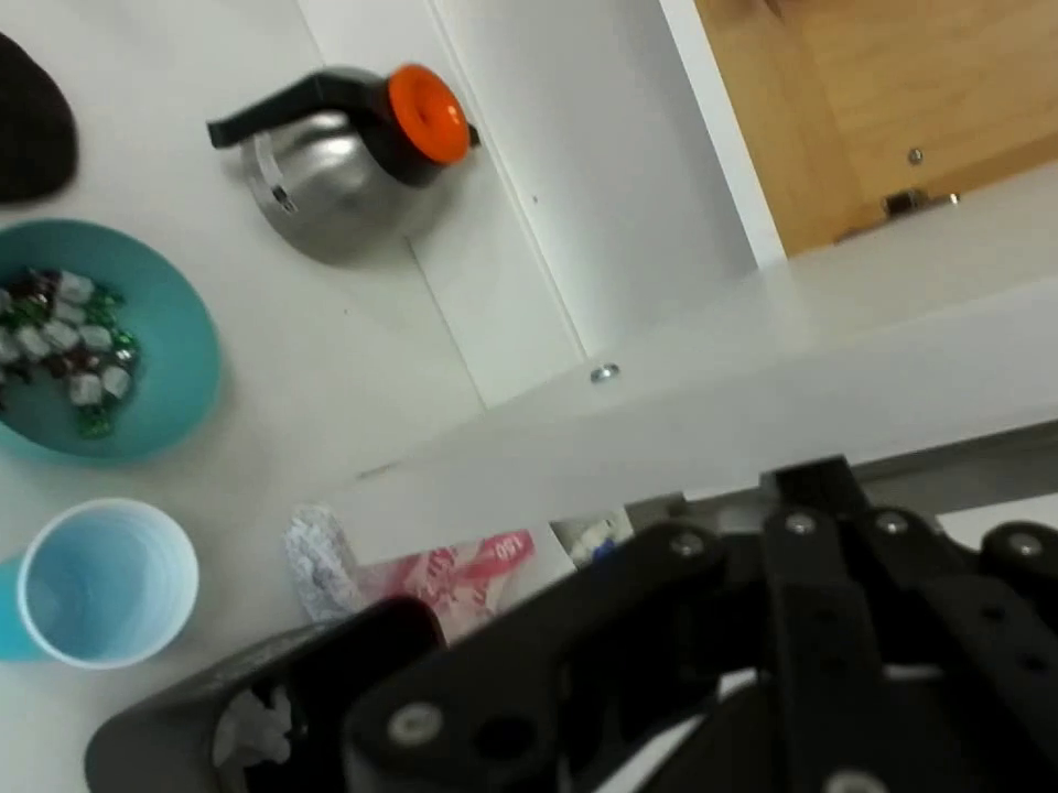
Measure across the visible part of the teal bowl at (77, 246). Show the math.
True span ~ 18.0 cm
Edges: (71, 461), (92, 222)
Span in pixels = sqrt((92 - 71)**2 + (461 - 222)**2) = 240 px
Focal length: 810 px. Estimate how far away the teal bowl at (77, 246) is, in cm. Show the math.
Depth = focal length * true span / span in pixels = 810 * 18.0 / 240 = 60.8 cm
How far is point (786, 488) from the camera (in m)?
0.145
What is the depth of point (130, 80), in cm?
70.1
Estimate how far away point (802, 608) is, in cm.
9.8
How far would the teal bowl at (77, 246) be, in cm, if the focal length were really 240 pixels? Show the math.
Depth = focal length * true span / span in pixels = 240 * 18.0 / 240 = 18.0 cm
